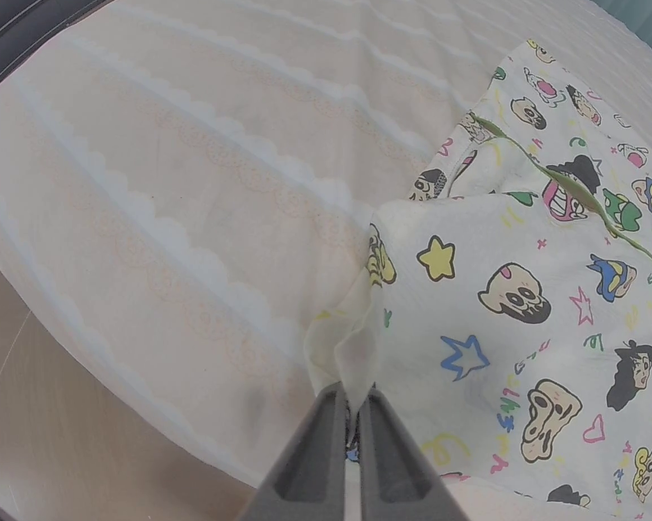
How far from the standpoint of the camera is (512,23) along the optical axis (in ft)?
0.962

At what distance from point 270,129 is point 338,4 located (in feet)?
0.702

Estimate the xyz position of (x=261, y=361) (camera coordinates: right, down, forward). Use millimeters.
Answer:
(-31, 49, 136)

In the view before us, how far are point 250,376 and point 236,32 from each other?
287 millimetres

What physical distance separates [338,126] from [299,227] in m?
0.081

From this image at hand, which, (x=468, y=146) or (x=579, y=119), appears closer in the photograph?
(x=468, y=146)

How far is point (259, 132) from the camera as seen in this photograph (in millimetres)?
180

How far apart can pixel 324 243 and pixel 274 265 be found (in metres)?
0.028

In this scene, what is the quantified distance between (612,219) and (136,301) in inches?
13.65

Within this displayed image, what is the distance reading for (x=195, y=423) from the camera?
133 mm

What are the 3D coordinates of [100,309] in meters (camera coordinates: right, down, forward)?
(-0.126, 0.029, 0.142)

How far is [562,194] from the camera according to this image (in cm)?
17.6

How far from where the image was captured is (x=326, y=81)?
0.202 meters

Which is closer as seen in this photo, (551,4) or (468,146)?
(468,146)

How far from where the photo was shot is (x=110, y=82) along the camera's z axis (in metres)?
0.192

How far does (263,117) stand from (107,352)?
176mm

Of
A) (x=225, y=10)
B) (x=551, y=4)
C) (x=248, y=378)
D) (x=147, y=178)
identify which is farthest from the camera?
(x=551, y=4)

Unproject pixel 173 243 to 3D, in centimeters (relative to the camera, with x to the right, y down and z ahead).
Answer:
(-8.3, -0.8, 15.0)

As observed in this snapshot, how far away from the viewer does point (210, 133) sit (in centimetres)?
17.7

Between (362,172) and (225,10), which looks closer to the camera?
(362,172)

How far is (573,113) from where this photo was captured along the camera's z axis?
0.215 metres

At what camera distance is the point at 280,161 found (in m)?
0.172

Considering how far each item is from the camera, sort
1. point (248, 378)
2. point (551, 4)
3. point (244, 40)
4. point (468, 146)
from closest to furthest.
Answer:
1. point (248, 378)
2. point (468, 146)
3. point (244, 40)
4. point (551, 4)
